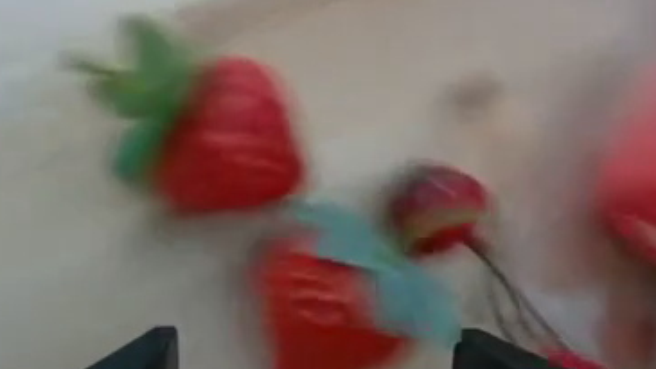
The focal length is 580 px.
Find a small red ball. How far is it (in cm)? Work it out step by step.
Position in the image: (437, 198)
Endpoints: (390, 193), (476, 230)
Size in pixels = √((476 − 390)² + (230 − 193)²) = 94 px
True size ≈ 2.1 cm
Depth = focal length × true size / size in pixels = 580 × 2.1 / 94 = 13.0 cm
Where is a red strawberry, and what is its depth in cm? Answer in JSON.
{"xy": [329, 344], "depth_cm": 11.0}
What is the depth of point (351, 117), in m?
0.145
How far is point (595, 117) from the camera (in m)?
0.165
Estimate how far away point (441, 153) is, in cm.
15.0
